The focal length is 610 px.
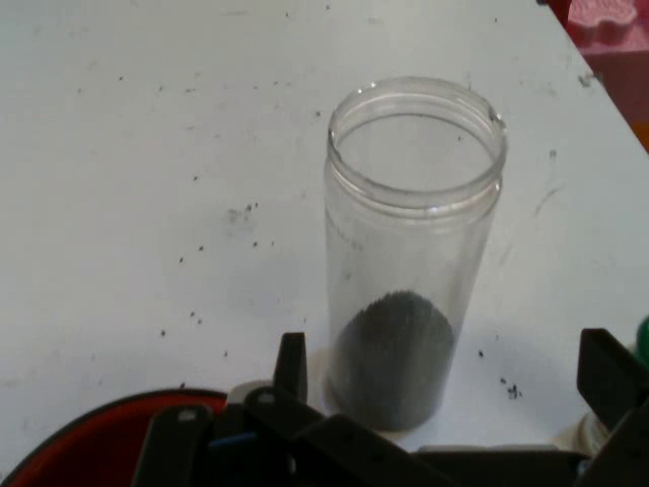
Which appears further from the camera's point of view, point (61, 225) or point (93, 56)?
point (93, 56)

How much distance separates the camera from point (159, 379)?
353mm

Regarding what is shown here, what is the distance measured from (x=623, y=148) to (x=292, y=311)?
0.28 m

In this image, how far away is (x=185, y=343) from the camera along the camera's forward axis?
36.8 cm

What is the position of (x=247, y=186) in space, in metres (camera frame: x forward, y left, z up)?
(0.452, 0.056, 0.043)

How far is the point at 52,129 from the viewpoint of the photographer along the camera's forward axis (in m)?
0.50

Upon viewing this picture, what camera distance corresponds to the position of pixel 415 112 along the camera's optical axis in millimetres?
235

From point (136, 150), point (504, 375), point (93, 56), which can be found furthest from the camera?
point (93, 56)

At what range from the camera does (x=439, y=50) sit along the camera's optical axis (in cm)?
55.6

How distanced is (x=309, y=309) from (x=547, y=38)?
361mm

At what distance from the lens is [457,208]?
0.665 feet

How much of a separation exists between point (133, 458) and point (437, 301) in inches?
6.51

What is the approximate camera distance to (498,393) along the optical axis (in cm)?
34.2

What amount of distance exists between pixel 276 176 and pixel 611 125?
0.27 m

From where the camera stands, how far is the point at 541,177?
1.478 ft

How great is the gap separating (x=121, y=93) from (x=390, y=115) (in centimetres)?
36.1

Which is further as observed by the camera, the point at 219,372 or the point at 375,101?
the point at 219,372

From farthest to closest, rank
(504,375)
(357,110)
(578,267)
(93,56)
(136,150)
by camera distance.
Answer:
(93,56) → (136,150) → (578,267) → (504,375) → (357,110)

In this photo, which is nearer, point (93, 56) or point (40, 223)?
point (40, 223)

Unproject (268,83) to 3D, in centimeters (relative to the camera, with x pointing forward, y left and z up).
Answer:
(53.1, 4.8, 13.9)

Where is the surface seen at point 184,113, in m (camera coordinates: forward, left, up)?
(0.507, 0.116, 0.108)

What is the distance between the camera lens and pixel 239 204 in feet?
1.45

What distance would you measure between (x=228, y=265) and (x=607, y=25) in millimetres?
829
